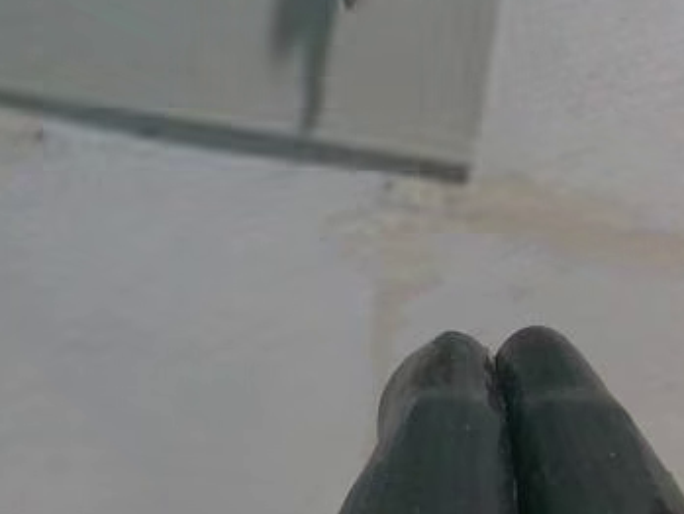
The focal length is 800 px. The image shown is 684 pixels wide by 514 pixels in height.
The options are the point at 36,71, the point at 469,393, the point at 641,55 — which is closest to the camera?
the point at 469,393

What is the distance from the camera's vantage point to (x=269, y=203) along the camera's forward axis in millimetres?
383

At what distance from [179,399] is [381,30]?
0.717ft

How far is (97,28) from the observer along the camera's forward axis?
36.8 centimetres

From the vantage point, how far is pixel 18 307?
43.0 centimetres

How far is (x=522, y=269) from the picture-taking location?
370 mm

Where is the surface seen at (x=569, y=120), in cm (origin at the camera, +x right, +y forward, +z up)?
(10.0, 34.4, 6.0)

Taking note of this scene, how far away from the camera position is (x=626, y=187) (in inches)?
13.75

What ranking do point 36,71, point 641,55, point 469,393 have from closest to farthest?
point 469,393 → point 641,55 → point 36,71

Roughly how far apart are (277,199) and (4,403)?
0.20 meters

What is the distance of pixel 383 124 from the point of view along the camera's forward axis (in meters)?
0.36

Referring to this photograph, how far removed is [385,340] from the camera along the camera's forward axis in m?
0.40

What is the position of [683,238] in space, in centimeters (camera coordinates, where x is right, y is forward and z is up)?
(15.7, 35.2, 0.9)

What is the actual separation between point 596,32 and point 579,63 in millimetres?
14

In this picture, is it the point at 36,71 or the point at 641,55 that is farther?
the point at 36,71

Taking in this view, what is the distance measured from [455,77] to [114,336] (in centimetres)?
22.1

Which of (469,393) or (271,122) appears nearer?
(469,393)

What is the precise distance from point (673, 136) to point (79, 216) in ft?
0.93

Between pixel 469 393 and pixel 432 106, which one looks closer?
pixel 469 393

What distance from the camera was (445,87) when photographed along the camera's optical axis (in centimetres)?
34.6

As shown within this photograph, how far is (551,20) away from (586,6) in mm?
15

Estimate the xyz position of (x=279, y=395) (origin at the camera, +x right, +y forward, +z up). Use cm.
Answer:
(-3.2, 41.6, -7.3)

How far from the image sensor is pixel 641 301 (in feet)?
1.20
